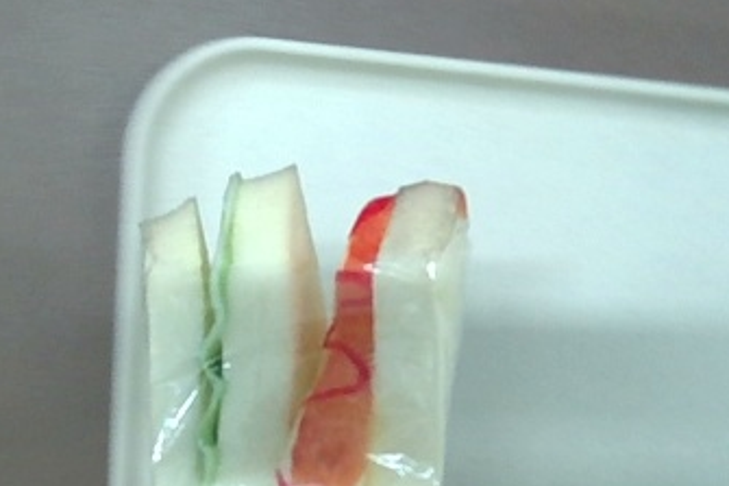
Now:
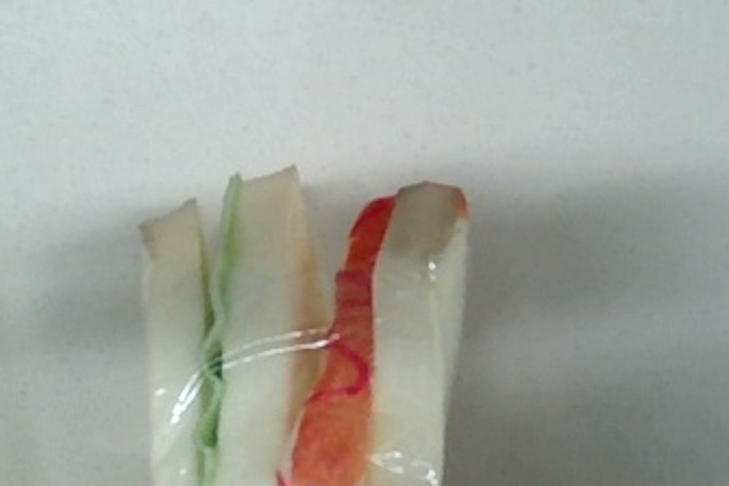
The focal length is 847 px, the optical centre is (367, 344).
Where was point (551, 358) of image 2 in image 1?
[586, 466]
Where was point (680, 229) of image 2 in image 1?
[697, 389]
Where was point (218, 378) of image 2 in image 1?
moved
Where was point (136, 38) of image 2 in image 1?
[338, 185]
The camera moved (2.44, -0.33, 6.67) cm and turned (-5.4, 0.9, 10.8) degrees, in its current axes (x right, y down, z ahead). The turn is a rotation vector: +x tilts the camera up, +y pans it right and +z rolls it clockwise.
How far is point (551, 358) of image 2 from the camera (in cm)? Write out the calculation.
Match in image 1: (586, 466)
Lens distortion: small
With the camera's turn undone = (586, 466) rotated by (5.4, -0.9, -10.8) degrees = (582, 344)
Shift in x = 582 - 551 = 31 px
Pixels from centre = 582 - 367 = 215 px
Depth = (focal length × move right - pixels from centre × move ahead) / shift = (847 × 2.44 - 215 × 6.67) / 31 = (2066.68 - 1434.05) / 31 = 632.63 / 31 = 20.4 cm
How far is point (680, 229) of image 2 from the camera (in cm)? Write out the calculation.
Match in image 1: (697, 389)
Lens distortion: small
With the camera's turn undone = (697, 389) rotated by (5.4, -0.9, -10.8) degrees = (678, 248)
Shift in y = 248 - 229 = 19 px
Pixels from centre = 248 - 344 = -96 px
Depth = (focal length × move down - pixels from centre × move ahead) / shift = (847 × (-0.33) - (-96) × 6.67) / 19 = (-279.51 - (-640.32)) / 19 = 360.81 / 19 = 19.0 cm
